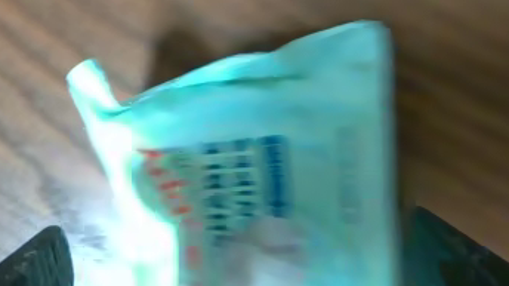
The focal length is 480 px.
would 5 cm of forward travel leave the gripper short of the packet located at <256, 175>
no
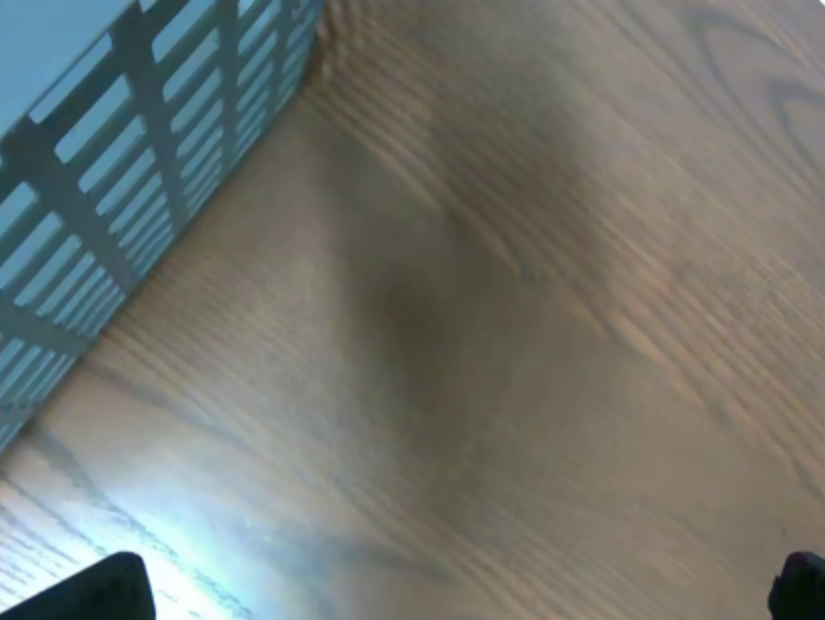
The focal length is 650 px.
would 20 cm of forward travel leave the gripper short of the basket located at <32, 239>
no
